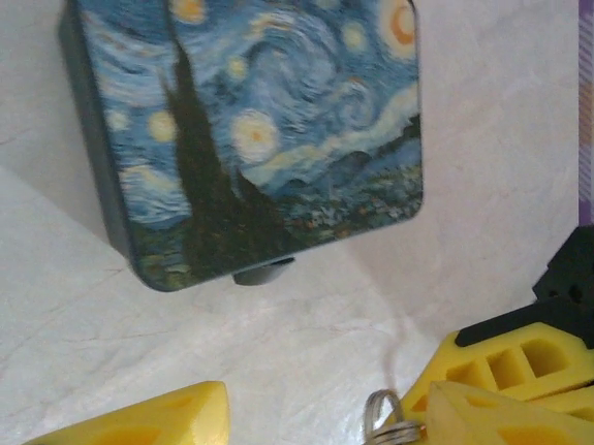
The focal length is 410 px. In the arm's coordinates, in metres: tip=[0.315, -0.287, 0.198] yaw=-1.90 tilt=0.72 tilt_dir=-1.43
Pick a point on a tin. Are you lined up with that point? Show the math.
Tin: at (258, 134)
Going straight down, the gripper lands at: (135, 275)
Gap right in the picture ~ 0.038 m
Gap up in the picture ~ 0.073 m
Picture right, in the arm's axes = (cos(yaw), sin(yaw)) = (cos(-1.90), sin(-1.90)) = (-0.323, -0.946)
Picture up, in the arm's axes = (-sin(yaw), cos(yaw)) = (0.946, -0.323)
Move = gap right * picture right + gap up * picture up = 0.038 * (-0.323, -0.946) + 0.073 * (0.946, -0.323) = (0.057, -0.060) m
Target = tip + move = (0.315, -0.287) + (0.057, -0.060) = (0.372, -0.347) m
Distance to move = sqrt(0.057**2 + (-0.060)**2) = 0.083 m
Lined up (within 0.02 m)? 0.083 >= 0.02, so no
